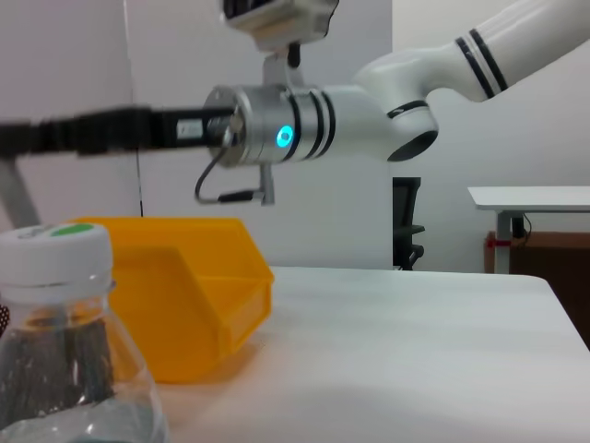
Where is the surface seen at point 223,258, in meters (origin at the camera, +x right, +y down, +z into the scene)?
(-0.064, 0.034, 0.553)

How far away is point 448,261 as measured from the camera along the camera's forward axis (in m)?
2.706

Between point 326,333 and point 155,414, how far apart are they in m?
0.397

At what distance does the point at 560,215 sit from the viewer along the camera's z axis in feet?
8.362

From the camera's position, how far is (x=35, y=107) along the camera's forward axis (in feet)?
2.176

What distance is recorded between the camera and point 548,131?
2501 mm

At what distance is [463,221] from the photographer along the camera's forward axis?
2652 millimetres

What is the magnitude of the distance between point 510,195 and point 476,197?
0.406 ft

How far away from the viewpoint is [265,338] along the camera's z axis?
0.558m

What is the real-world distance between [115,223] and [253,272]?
15.4 cm

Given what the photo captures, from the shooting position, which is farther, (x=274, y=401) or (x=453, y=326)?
(x=453, y=326)

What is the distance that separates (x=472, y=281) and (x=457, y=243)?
2.037 meters

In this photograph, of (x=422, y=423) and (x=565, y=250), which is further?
(x=565, y=250)

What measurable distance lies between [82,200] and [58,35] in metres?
0.209

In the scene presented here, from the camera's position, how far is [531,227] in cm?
254.9

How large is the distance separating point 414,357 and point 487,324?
119mm

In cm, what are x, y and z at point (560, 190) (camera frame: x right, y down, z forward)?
(105.2, -13.0, 220.1)

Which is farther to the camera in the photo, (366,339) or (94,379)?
(366,339)

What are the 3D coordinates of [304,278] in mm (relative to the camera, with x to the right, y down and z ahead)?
(22, 74, 767)

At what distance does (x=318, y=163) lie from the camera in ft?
2.719

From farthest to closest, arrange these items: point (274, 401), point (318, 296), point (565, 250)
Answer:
point (565, 250), point (318, 296), point (274, 401)

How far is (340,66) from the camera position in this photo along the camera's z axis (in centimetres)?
79.7

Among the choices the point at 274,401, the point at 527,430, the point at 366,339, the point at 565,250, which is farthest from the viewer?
the point at 565,250
